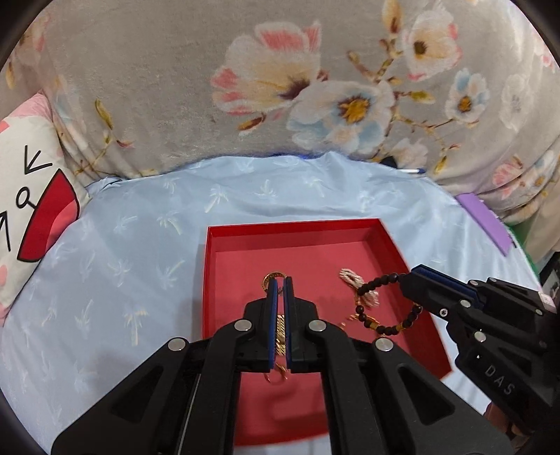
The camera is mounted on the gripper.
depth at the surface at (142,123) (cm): 30.0
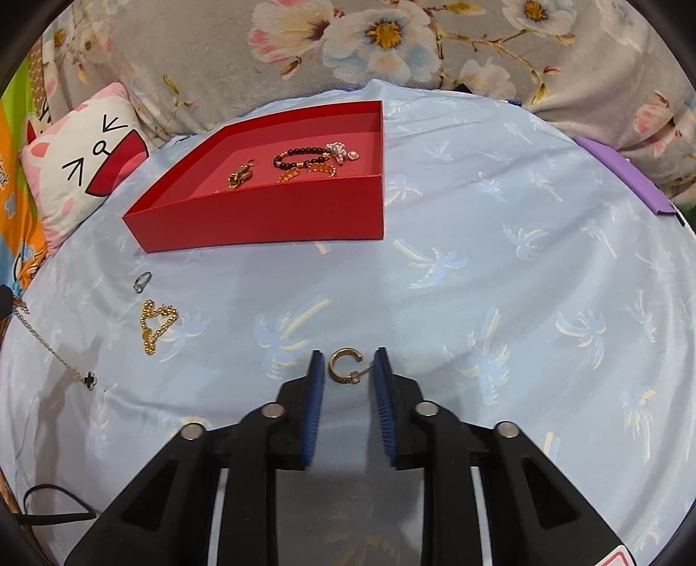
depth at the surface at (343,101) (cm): 38.2
